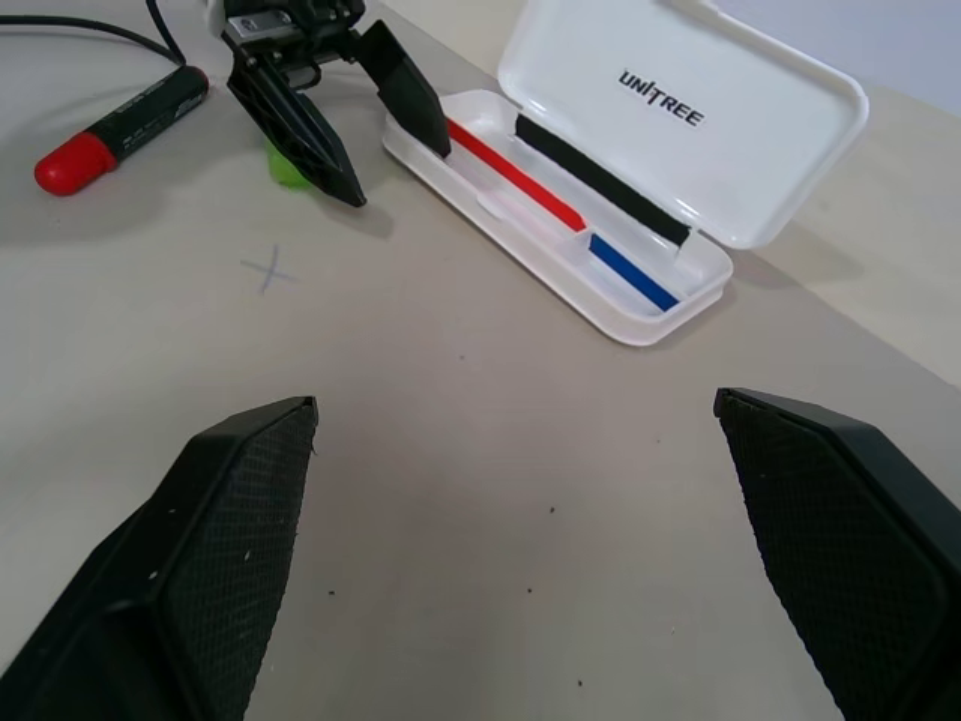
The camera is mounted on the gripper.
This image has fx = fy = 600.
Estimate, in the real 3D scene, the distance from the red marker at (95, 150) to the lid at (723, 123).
Roughly 313 millimetres.
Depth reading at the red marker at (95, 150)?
Approximately 283 millimetres.
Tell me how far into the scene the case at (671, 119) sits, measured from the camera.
Around 322 millimetres.
